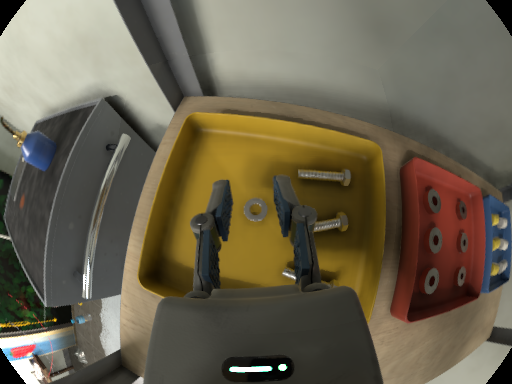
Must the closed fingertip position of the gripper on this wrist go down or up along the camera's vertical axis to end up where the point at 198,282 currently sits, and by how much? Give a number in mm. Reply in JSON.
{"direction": "down", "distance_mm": 36}

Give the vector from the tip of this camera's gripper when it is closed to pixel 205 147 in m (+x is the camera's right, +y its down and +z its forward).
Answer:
(-0.059, -0.061, 0.074)

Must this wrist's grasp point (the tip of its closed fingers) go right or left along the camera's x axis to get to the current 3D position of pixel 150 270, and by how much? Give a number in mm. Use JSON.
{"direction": "left", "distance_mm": 110}

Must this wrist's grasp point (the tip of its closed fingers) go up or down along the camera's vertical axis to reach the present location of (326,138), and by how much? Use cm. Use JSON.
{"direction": "up", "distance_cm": 6.7}

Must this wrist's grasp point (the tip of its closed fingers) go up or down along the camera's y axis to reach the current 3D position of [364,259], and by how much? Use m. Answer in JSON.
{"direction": "down", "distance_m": 0.066}

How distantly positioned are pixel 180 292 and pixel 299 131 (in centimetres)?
21.5

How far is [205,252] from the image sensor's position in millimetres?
83

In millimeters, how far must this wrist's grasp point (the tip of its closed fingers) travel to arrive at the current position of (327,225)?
82

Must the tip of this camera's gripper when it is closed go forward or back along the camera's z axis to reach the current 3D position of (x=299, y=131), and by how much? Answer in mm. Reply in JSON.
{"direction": "forward", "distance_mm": 52}

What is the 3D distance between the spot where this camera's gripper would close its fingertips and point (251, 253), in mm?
65

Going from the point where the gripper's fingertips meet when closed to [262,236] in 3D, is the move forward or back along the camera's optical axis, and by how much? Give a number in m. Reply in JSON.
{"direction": "forward", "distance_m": 0.040}

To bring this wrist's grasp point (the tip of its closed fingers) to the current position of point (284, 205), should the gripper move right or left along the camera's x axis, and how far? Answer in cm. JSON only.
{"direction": "right", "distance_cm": 2.0}

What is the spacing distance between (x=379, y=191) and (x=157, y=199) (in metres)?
0.23

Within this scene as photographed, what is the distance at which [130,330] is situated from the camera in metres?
0.14

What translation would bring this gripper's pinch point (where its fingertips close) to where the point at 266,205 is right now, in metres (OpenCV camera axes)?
(0.013, 0.007, 0.046)

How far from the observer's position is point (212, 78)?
0.24 m

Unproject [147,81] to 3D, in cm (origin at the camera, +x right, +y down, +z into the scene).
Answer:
(-20.4, -20.8, 25.1)

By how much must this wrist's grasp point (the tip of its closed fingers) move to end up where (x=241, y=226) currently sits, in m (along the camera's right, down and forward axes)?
(-0.012, 0.029, 0.044)

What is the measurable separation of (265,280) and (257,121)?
16.6cm

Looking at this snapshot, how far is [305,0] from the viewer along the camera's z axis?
105 mm
